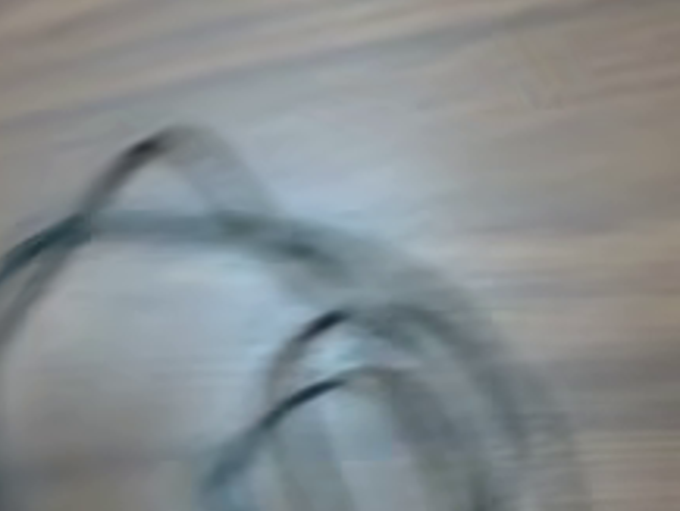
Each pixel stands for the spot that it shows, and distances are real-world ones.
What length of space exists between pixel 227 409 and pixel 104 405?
4.9 centimetres

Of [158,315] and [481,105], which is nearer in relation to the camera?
[158,315]

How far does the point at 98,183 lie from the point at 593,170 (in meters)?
0.212

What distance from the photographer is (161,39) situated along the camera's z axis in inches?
16.84

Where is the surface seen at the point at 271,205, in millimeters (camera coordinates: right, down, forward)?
(-29, -21, 424)

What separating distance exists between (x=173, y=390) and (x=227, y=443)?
30mm

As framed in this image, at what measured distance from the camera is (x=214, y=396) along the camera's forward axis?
1.343 ft

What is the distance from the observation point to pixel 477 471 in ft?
1.382

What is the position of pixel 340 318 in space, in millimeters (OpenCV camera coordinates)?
(-1, 26, 422)

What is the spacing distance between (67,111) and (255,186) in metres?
0.083

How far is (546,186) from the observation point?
0.444 meters

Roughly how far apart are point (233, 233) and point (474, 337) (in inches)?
4.31

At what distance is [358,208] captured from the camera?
43.0 cm

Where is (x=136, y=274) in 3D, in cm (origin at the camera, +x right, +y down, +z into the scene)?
(-8.3, 0.8, 41.2)

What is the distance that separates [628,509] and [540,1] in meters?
0.222

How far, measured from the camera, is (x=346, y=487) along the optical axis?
1.353 feet

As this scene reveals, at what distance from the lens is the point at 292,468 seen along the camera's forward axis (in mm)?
410

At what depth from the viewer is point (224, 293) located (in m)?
0.416

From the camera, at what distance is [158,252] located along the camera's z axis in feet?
1.360

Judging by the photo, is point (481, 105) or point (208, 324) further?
point (481, 105)

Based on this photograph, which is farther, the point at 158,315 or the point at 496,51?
the point at 496,51
